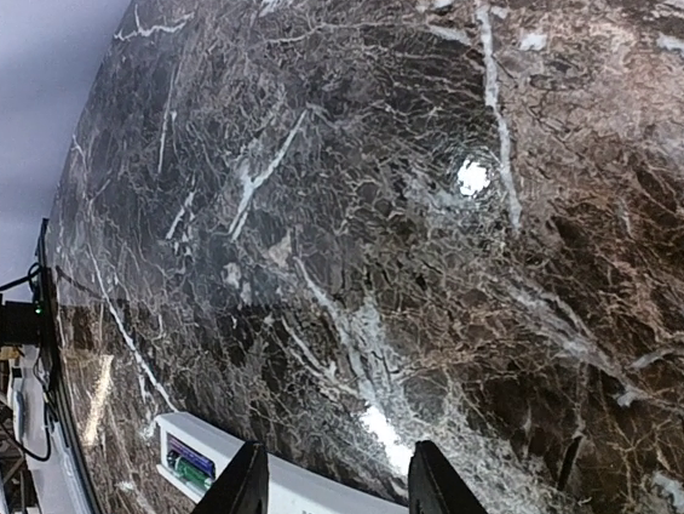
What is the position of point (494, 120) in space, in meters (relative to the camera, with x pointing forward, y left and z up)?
(0.118, -0.047, 0.042)

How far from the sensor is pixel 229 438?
0.18 m

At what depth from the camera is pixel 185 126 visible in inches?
9.81

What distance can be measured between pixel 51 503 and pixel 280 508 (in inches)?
26.46

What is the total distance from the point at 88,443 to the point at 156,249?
255mm

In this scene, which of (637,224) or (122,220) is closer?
(637,224)

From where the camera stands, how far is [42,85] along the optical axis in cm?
46.5

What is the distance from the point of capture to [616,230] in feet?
0.30

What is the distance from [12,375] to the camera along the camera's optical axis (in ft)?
2.14

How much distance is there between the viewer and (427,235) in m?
0.13

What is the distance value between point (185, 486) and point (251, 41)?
0.24 meters

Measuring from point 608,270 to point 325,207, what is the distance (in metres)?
0.10

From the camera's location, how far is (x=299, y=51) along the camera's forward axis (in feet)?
0.60

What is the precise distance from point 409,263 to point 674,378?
0.09 meters

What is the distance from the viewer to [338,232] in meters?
0.15

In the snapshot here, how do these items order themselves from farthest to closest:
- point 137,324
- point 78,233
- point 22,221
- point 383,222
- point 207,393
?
point 22,221
point 78,233
point 137,324
point 207,393
point 383,222

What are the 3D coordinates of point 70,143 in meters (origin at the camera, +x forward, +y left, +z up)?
(0.544, 0.430, 0.178)

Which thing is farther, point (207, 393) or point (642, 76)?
point (207, 393)

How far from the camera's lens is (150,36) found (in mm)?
340

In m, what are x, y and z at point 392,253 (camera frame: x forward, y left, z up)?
(0.137, -0.017, 0.001)

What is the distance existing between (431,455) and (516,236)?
0.06m

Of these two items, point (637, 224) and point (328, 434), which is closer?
point (637, 224)

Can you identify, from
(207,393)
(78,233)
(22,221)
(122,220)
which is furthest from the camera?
(22,221)
